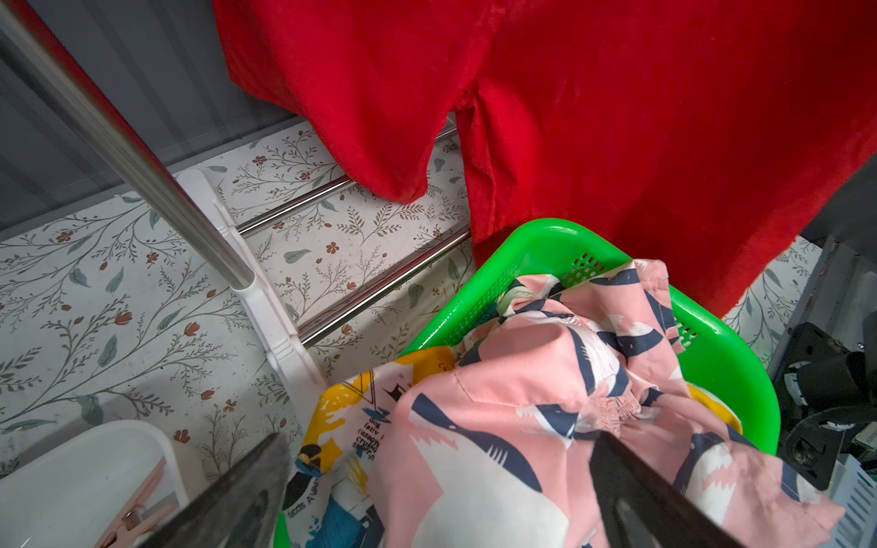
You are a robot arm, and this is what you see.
(1) For a narrow frame that holds only half the photo, right or left, which half should go in so the part of the white tub located at 94,455 is excluded?
Solution: Right
(2) Ignoring the half of the frame that the part of the white tub located at 94,455 is missing from, which half remains to look at, right or left?
Solution: Left
